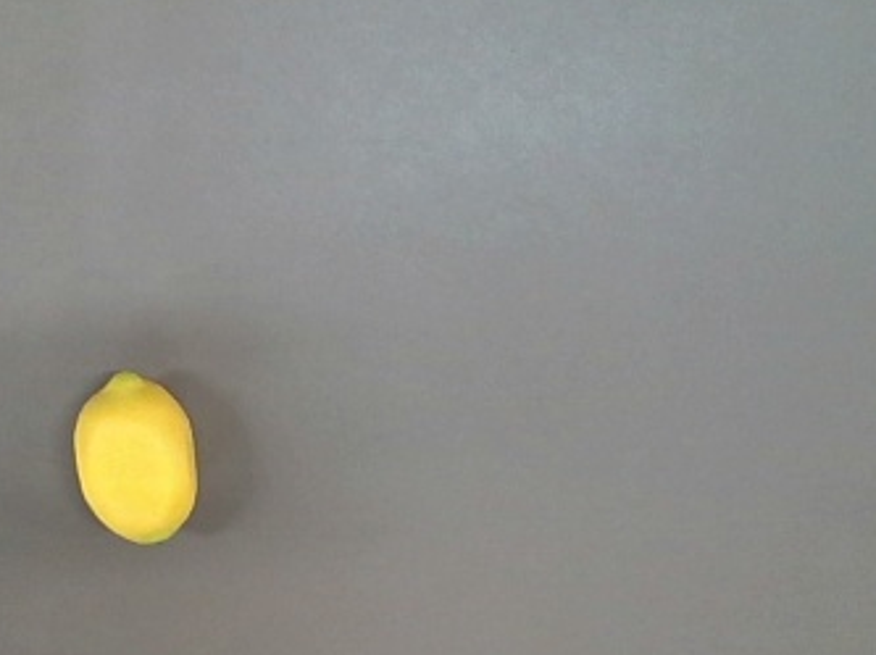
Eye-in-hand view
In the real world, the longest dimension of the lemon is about 0.091 m.
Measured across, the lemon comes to 0.061 m.
